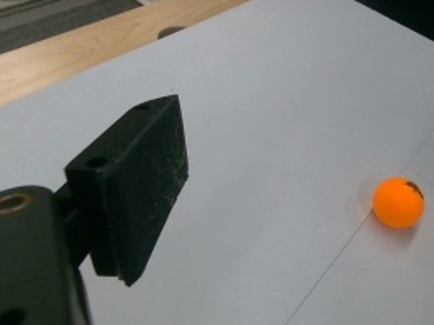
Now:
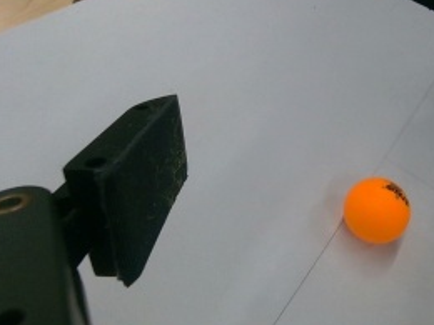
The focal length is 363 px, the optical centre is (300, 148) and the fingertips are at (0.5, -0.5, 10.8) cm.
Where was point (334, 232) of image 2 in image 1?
[364, 219]
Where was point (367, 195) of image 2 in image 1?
[391, 189]
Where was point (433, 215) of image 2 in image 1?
out of view
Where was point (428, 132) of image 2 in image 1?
out of view
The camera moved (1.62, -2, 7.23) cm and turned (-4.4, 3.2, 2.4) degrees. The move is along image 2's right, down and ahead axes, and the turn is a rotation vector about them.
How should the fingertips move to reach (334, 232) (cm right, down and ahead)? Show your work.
Same point in image 1: (364, 219)
Lens distortion: small
Without the rotation = (364, 219) rotated by (4.4, -3.2, -2.4) degrees = (345, 188)
Disparity in y = 188 - 232 = -44 px
Pixels from centre = 188 - 148 = 40 px
Depth = (focal length × move down - pixels from centre × move ahead) / disparity = (363 × (-2) - 40 × 7.23) / (-44) = (-726 - 289.2) / (-44) = -1015.2 / (-44) = 23.1 cm
Right of the camera = (x - centre x) × depth / focal length = (334 - 300) × 23.1 / 363 = 2.2 cm
Down from the camera = (y - centre y) × depth / focal length = (232 - 148) × 23.1 / 363 = 5.3 cm
From the fingertips = (right, down, depth) - fingertips = (2.2, 5.3, 23.1) - (0.5, -0.5, 10.8) = (1.7, 5.8, 12.3) cm
Between the fingers? no
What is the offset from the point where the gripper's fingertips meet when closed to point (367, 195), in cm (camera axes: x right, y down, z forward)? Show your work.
Same point in image 1: (391, 189)
Lens distortion: small
Without the rotation = (391, 189) rotated by (4.4, -3.2, -2.4) degrees = (370, 157)
Disparity in y = 157 - 195 = -38 px
Pixels from centre = 157 - 148 = 9 px
Depth = (focal length × move down - pixels from centre × move ahead) / disparity = (363 × (-2) - 9 × 7.23) / (-38) = (-726 - 65.07) / (-38) = -791.07 / (-38) = 20.8 cm
Right of the camera = (x - centre x) × depth / focal length = (367 - 300) × 20.8 / 363 = 3.8 cm
Down from the camera = (y - centre y) × depth / focal length = (195 - 148) × 20.8 / 363 = 2.7 cm
From the fingertips = (right, down, depth) - fingertips = (3.8, 2.7, 20.8) - (0.5, -0.5, 10.8) = (3.3, 3.2, 10.0) cm
Between the fingers? no
